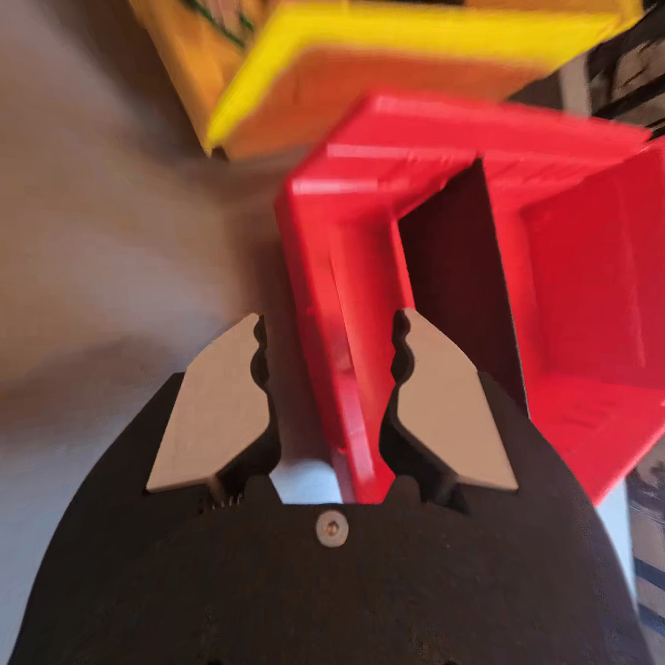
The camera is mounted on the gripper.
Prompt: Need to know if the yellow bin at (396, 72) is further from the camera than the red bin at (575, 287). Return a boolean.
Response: False

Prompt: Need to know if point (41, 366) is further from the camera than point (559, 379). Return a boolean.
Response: False

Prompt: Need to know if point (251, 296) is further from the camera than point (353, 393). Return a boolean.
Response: True

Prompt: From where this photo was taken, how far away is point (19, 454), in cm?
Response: Approximately 12.8cm

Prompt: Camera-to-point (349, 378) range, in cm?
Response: Approximately 14.8cm

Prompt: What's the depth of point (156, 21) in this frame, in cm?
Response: Approximately 11.5cm

